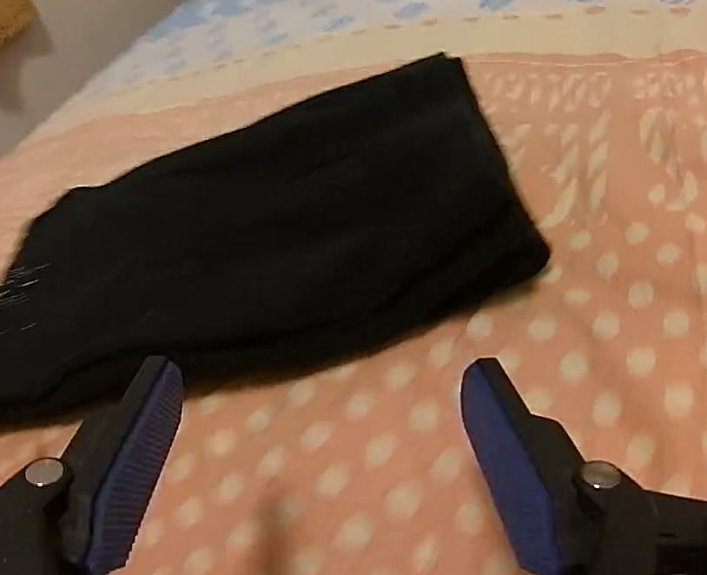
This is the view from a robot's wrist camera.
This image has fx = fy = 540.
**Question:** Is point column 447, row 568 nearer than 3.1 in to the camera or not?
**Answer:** no

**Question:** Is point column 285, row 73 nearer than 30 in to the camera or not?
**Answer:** yes

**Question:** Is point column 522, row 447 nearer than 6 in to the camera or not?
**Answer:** yes

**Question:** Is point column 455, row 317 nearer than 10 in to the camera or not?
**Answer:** yes

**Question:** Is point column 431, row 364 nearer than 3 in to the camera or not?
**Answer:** no

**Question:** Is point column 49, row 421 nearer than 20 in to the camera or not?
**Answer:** yes

